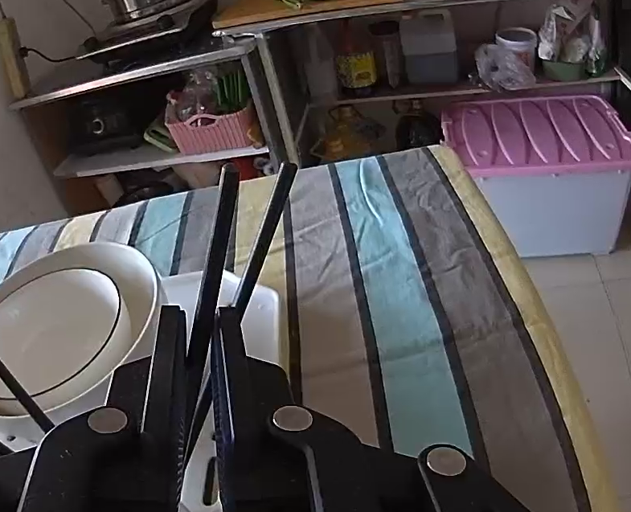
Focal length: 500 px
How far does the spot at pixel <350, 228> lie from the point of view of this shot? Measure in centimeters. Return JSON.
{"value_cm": 40.1}

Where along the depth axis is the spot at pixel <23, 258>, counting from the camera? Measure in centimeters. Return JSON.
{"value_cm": 44.8}

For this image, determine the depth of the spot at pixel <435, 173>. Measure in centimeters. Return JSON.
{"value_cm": 43.7}

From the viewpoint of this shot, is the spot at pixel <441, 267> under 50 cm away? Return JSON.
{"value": true}

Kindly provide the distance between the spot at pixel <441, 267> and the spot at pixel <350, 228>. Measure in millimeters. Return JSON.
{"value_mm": 88}

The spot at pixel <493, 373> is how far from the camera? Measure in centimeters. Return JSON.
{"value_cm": 27.3}

